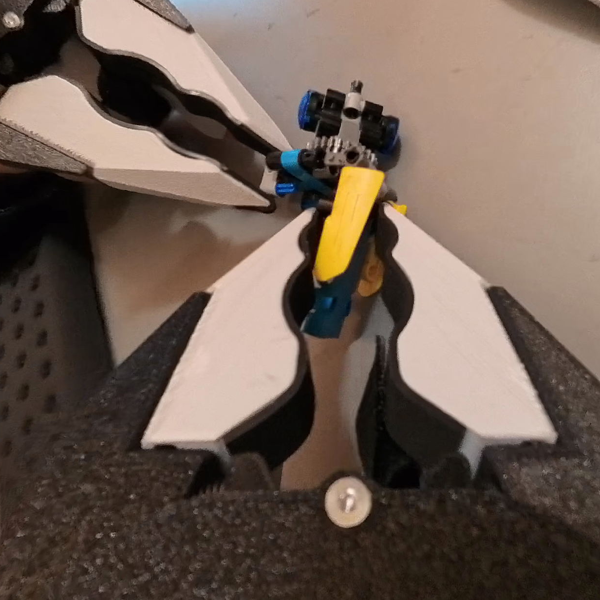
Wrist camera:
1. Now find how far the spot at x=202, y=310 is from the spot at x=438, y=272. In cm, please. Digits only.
5.7
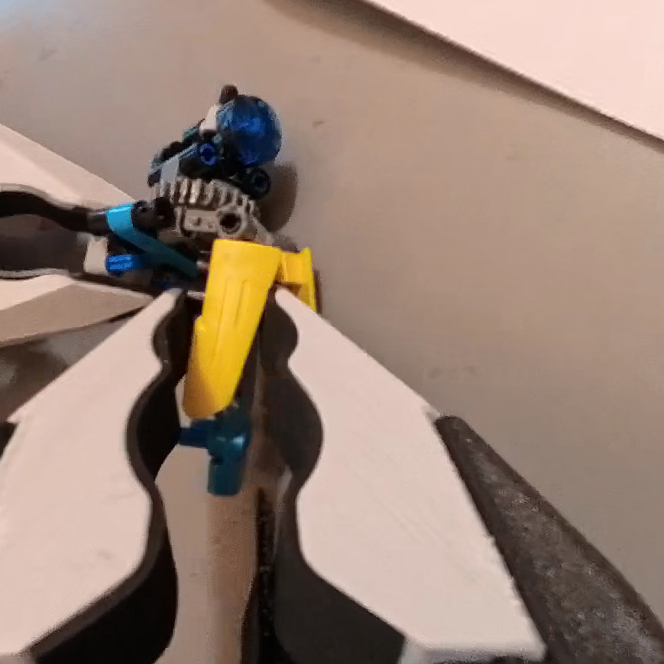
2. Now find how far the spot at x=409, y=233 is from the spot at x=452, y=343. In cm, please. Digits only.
2.8
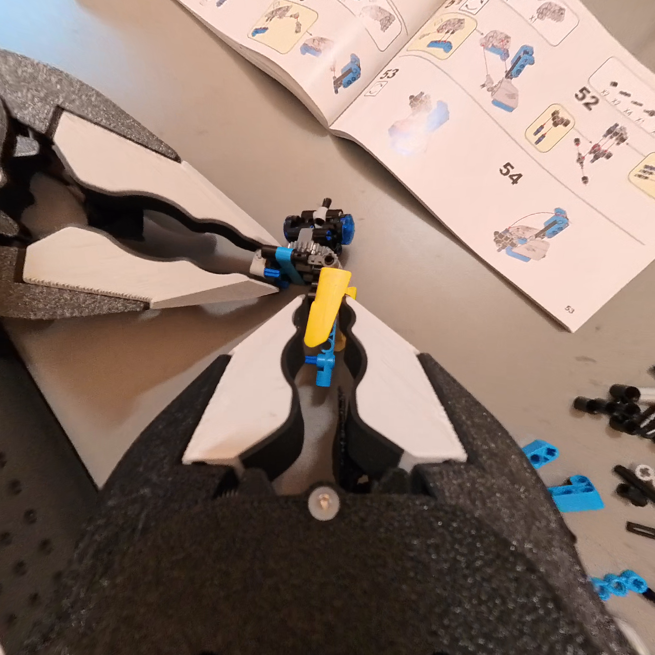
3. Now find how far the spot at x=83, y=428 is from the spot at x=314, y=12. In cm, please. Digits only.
30.7
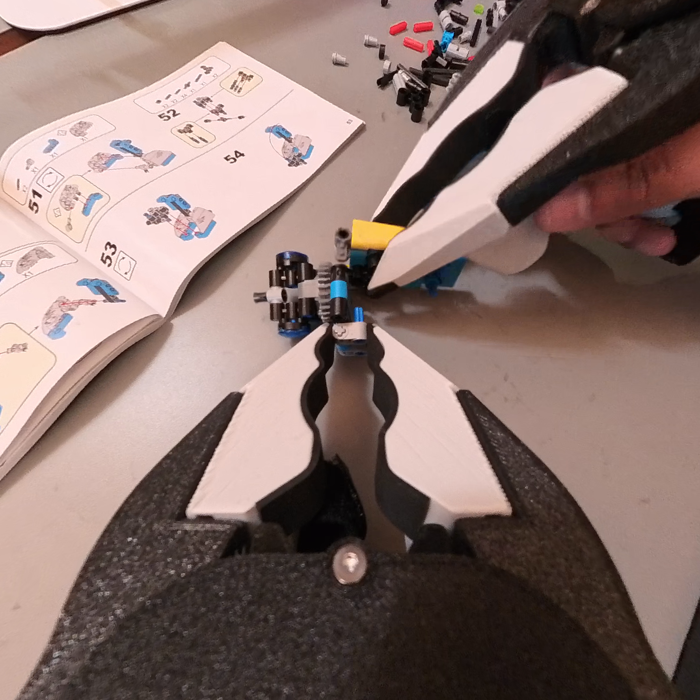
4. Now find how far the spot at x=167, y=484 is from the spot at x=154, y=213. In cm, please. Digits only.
15.8
